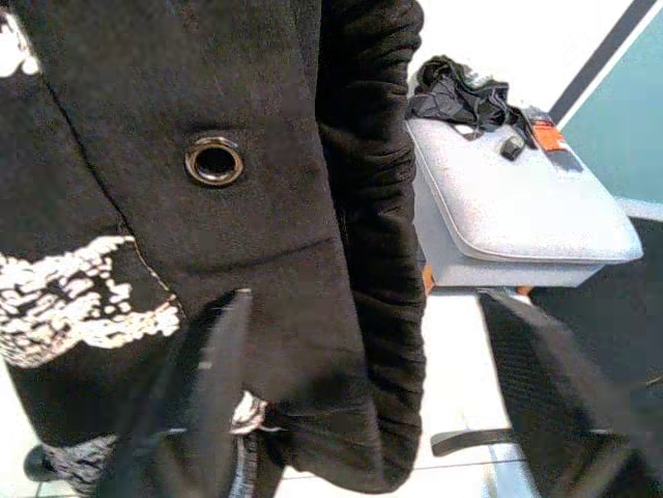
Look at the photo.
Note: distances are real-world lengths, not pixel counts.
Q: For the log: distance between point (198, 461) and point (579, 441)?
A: 6.4 centimetres
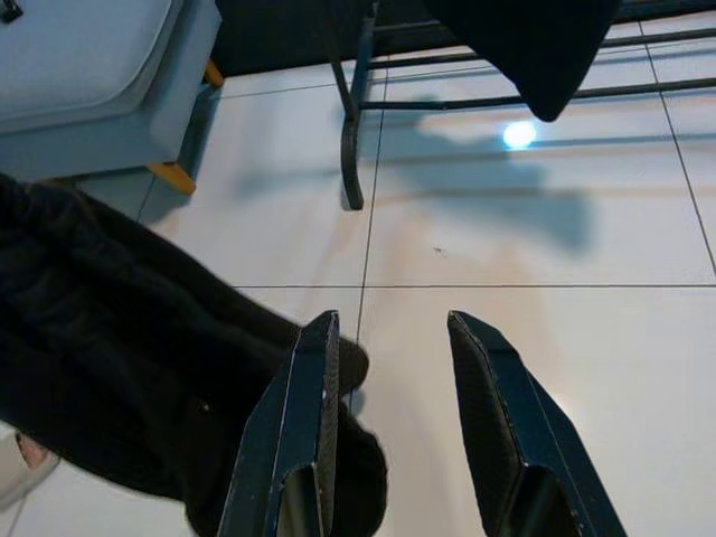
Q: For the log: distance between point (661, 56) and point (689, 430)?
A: 74.8 centimetres
